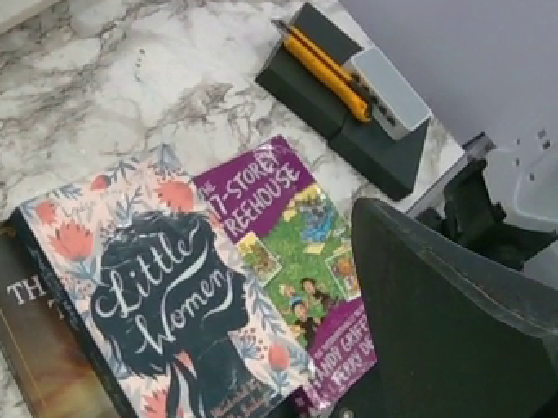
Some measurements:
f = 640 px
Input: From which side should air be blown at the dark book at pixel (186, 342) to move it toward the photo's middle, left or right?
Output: Left.
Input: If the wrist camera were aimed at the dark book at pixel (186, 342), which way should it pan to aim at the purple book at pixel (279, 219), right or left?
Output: Right.
